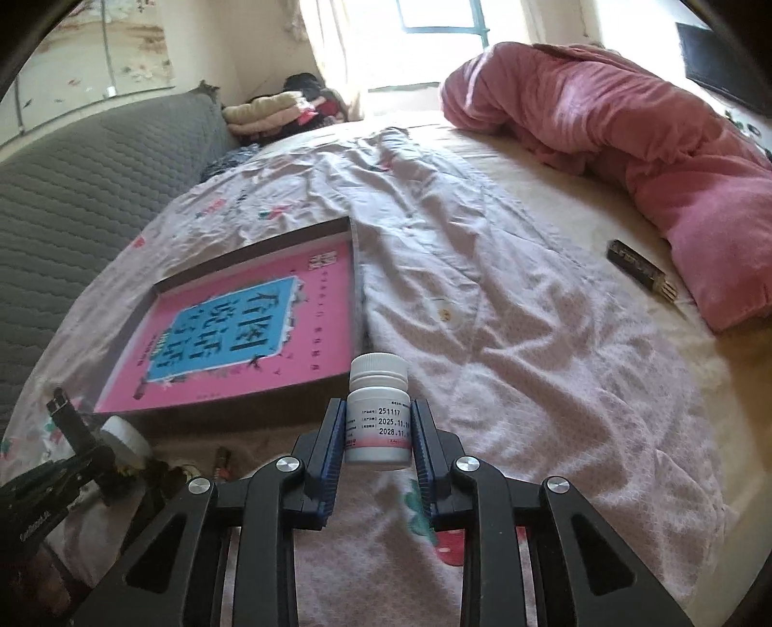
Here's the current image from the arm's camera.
* **spatial distance the bed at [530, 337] to the white pill bottle at [377, 410]:** 135 millimeters
* **front-most of the white pill bottle, the bed:** The white pill bottle
* **breadth of the white pill bottle:** 24 millimeters
